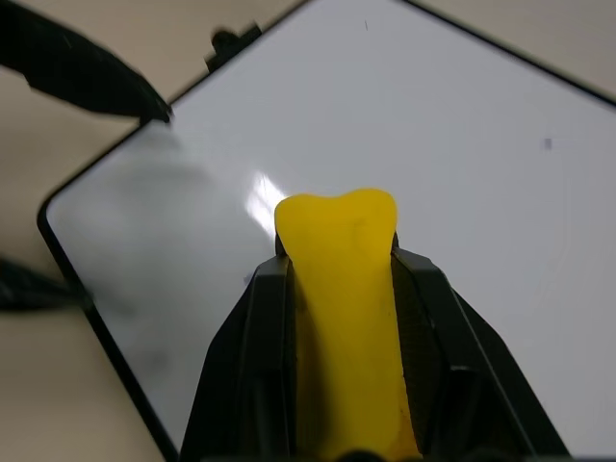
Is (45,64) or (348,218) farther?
(45,64)

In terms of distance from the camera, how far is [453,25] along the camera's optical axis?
0.567 feet

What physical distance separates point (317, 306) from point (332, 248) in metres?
0.015

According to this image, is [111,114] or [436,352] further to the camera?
[111,114]

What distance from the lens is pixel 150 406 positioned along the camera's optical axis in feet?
0.385

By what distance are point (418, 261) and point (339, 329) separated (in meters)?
0.024

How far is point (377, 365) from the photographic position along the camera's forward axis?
8.5 cm

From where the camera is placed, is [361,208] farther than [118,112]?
No

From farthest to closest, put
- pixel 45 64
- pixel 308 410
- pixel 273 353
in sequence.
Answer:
pixel 45 64
pixel 308 410
pixel 273 353

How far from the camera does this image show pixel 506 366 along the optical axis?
0.208 feet

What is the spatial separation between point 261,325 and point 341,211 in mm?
44

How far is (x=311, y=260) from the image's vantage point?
96mm

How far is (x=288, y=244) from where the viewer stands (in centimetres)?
9.9

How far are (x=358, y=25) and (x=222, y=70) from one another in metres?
0.069

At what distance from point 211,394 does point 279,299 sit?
2.1 cm

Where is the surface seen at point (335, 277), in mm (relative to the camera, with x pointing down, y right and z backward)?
(12, 8, -94)

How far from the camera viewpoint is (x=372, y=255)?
0.096 meters

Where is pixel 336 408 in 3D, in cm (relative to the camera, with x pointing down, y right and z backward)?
(4.0, 0.7, -8.4)

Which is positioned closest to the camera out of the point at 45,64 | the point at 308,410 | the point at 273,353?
the point at 273,353

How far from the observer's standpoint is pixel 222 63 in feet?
0.588

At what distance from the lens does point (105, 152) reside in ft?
0.532

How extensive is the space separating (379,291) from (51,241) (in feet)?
0.438

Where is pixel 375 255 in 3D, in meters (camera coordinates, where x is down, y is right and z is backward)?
(0.006, 0.018, -0.096)
